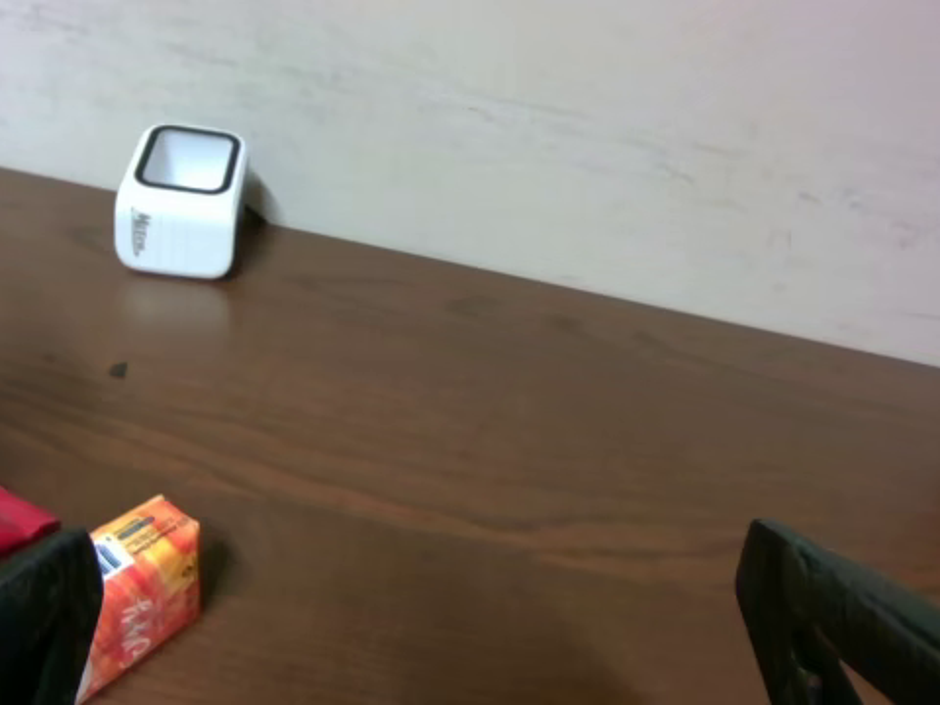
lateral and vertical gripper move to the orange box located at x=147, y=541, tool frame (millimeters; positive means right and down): -92, 82
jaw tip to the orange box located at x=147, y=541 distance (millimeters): 159
